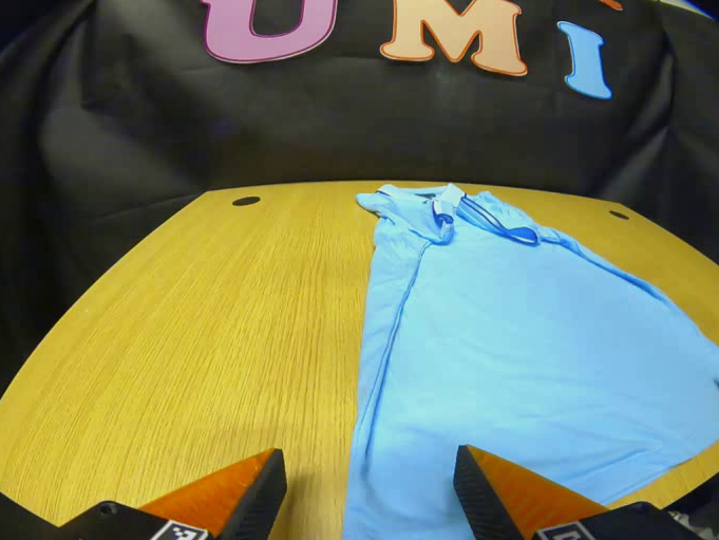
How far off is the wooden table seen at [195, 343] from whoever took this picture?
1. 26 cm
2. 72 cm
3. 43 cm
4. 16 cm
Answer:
1
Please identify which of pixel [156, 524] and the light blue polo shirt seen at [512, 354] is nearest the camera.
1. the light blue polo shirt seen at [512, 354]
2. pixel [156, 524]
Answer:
2
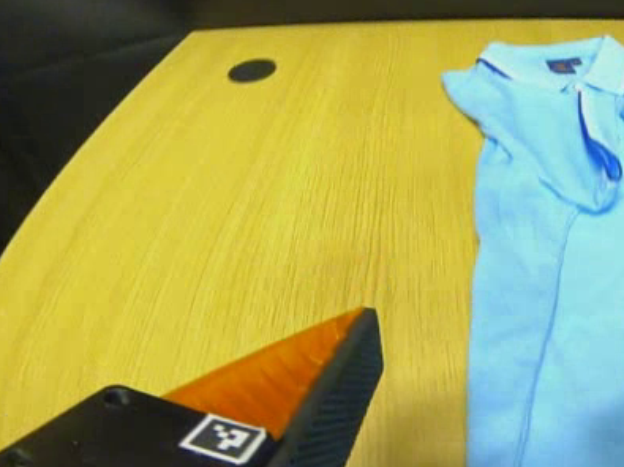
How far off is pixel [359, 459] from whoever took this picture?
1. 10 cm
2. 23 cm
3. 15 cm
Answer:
2
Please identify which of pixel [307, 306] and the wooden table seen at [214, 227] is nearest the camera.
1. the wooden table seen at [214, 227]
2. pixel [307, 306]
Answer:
2
